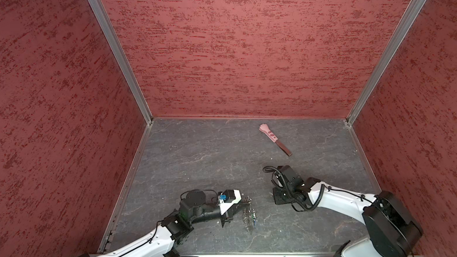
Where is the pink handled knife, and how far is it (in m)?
(264, 128), 1.153 m
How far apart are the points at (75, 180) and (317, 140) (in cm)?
108.1
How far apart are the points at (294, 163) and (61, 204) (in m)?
0.923
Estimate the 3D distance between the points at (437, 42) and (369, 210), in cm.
68.8
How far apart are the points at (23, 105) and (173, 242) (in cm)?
53.1
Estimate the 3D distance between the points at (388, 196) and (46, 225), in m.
0.914
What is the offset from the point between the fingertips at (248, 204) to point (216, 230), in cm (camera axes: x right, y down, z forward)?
-12.2, 14.0, 11.5
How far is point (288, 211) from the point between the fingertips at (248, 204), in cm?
25.7
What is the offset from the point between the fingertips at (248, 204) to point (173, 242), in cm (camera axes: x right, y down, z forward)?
-21.1, 6.2, -14.5
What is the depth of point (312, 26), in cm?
86.9
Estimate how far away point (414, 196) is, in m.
0.817
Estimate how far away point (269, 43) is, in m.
0.919
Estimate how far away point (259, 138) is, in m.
1.153
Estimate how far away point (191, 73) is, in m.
1.041
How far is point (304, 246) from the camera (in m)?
0.805
